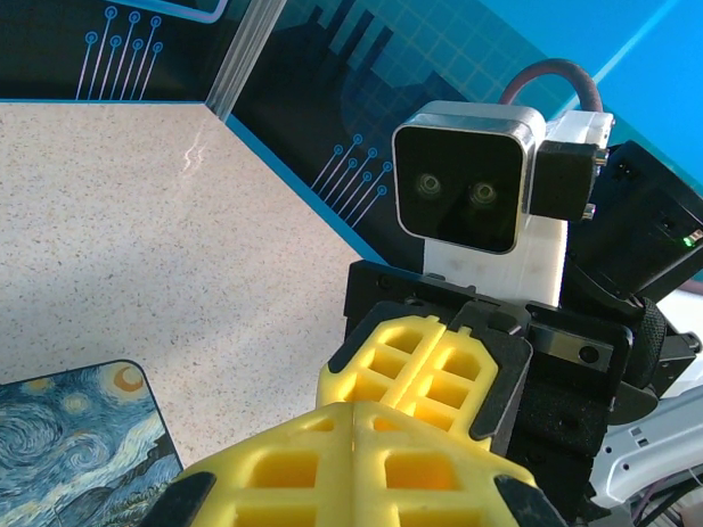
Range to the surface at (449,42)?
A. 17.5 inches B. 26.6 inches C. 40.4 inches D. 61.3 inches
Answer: B
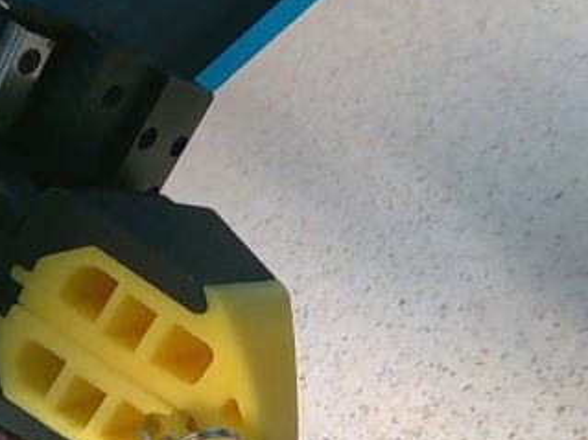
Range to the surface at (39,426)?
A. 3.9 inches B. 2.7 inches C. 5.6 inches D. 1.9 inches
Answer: C
